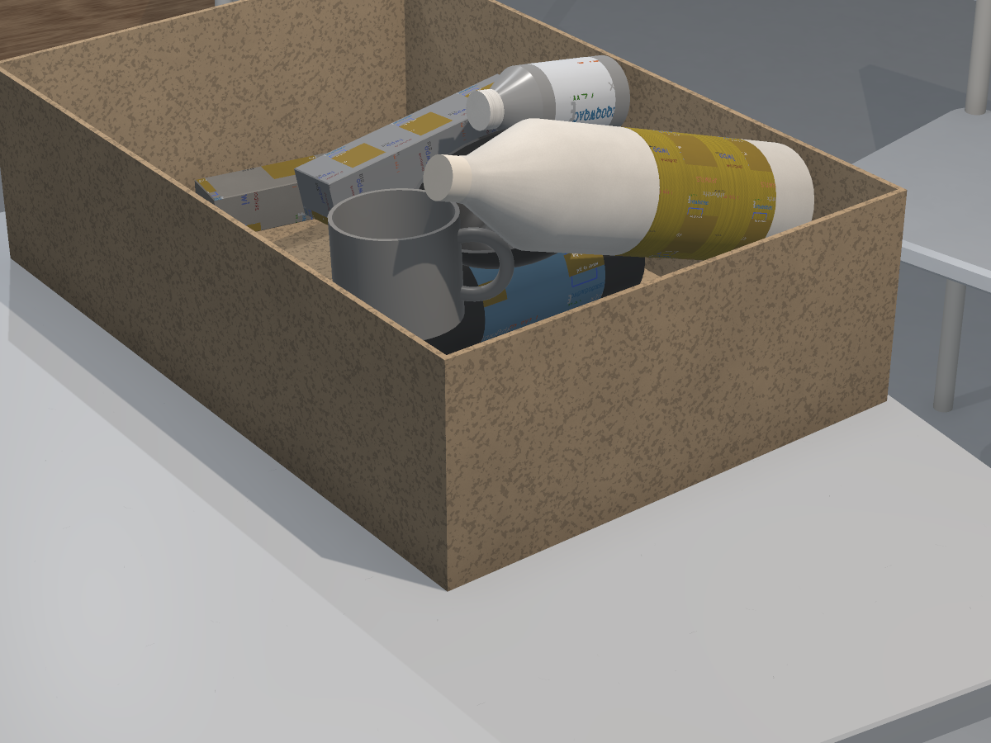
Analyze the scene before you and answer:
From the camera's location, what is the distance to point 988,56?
3.095 m

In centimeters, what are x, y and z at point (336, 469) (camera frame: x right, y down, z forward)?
(-10.7, 6.6, 157.6)

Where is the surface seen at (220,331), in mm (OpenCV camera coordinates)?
(-193, -28, 1652)

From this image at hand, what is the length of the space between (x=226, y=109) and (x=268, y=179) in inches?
3.14

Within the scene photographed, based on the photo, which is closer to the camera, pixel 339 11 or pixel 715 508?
pixel 715 508

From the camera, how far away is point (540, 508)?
1.529 m

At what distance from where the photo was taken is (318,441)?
5.199 feet

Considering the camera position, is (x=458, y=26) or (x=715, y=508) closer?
(x=715, y=508)

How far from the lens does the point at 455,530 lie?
1.487 metres

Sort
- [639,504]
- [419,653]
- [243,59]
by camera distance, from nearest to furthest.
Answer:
[419,653]
[639,504]
[243,59]

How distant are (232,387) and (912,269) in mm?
2262

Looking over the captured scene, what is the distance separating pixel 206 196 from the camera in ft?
6.356

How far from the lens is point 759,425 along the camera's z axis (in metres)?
1.636

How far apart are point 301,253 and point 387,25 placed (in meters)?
0.257

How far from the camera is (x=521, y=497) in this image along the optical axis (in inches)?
59.57

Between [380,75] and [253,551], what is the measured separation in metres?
0.657

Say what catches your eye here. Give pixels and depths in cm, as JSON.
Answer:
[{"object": "mug", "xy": [410, 265], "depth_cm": 155.2}]

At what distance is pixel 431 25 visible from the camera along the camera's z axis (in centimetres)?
203.8
